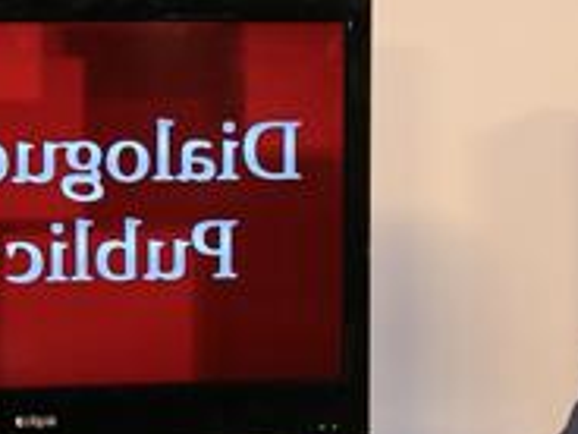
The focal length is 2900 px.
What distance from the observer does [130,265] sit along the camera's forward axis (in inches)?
179

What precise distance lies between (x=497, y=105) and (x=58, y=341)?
0.90m

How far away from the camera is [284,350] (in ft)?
15.1

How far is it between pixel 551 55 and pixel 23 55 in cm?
99

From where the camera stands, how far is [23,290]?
14.8 ft

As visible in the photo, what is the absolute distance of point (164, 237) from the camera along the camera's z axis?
4557 millimetres

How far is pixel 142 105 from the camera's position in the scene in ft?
14.8

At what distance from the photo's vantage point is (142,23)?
4499 mm

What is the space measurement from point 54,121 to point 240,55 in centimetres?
31

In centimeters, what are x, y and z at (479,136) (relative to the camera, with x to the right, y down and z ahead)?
(32, -14, 492)

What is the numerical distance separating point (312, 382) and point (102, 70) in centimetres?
60

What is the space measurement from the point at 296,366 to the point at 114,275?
33 cm

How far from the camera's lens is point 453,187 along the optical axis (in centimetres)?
492

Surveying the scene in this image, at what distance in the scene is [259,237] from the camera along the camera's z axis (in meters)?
4.59

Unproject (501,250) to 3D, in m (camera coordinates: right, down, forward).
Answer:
(0.36, 0.06, 4.96)

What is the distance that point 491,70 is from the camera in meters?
4.93

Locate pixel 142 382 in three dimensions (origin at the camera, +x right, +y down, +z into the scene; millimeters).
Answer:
(-231, 260, 4570)

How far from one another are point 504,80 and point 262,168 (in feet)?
1.86
